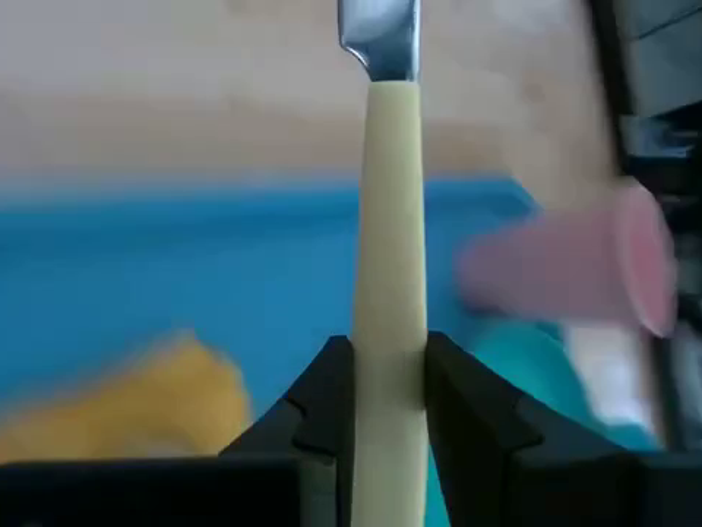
* **deeper object, the spot at [127, 242] vs the knife near [391, 278]:** the spot at [127, 242]
* **camera-to-spot at [138, 316] distance:** 18 cm
* **extra camera distance the spot at [342, 236] compared to the spot at [443, 401]:** 19 cm
* **far object the spot at [274, 59] vs the spot at [113, 270]:** the spot at [274, 59]
* **the spot at [458, 482] distance from viewpoint:** 8 cm
